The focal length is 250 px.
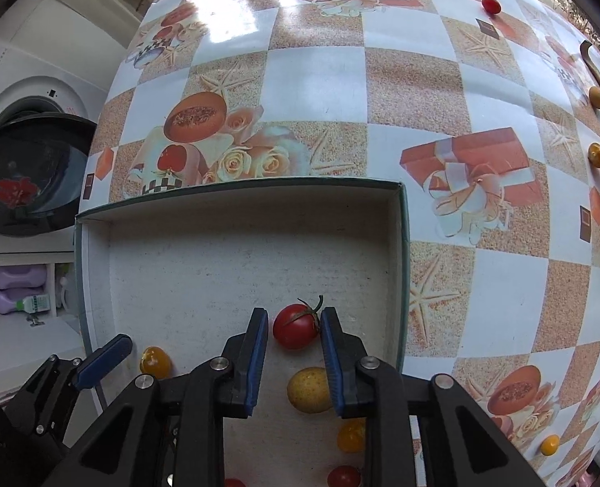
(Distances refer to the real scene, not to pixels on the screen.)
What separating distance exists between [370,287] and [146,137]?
0.19m

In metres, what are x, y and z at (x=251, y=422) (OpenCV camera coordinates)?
(-0.031, 0.119, 0.133)

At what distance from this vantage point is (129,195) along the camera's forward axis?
16.0 cm

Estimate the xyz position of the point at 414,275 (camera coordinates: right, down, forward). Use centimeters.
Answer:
(6.1, 1.6, 12.2)

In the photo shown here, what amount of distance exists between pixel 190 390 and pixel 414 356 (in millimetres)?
117

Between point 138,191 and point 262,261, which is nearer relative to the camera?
point 262,261

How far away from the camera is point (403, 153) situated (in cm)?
12.4

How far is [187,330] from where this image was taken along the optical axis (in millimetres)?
143

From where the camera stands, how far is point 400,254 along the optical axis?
0.10m

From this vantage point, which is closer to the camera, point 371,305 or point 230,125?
point 371,305

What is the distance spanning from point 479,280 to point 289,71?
173 millimetres

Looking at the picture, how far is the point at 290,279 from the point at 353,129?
0.09 m

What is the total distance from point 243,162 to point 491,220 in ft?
0.49

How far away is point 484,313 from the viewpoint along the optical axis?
0.11 metres

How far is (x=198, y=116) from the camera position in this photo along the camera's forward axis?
0.15 m

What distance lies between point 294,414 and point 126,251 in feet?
0.54

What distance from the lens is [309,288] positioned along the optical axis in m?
0.13

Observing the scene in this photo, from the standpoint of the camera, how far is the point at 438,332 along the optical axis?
118 millimetres

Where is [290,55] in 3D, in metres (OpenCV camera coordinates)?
(-0.005, -0.130, 0.137)

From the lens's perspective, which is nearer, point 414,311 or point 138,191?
point 414,311

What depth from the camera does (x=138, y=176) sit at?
0.521 ft
